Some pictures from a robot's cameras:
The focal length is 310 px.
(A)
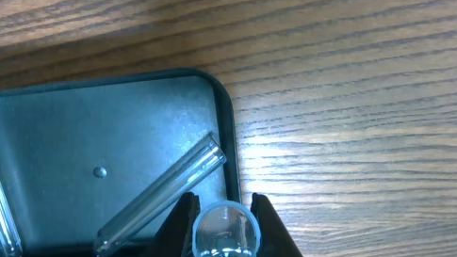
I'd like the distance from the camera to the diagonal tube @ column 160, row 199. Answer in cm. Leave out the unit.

20.5

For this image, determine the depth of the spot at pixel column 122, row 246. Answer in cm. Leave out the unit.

21.4

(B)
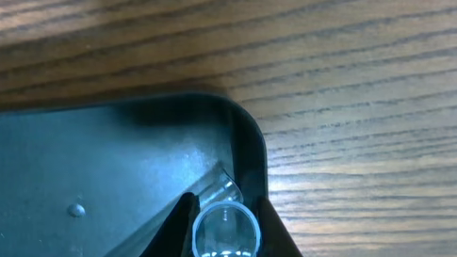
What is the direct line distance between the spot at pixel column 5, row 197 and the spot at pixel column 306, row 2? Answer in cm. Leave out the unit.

16.8

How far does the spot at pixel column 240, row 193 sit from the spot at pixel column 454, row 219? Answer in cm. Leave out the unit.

11.9

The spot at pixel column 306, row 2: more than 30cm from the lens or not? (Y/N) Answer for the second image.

N

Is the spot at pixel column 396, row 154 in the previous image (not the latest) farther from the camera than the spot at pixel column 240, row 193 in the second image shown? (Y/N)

Y

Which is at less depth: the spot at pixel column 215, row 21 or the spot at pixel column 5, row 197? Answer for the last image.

spot at pixel column 215, row 21

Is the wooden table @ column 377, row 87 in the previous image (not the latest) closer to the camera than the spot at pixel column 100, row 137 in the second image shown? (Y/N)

N

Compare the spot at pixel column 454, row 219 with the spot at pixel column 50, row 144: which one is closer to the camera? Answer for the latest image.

spot at pixel column 50, row 144

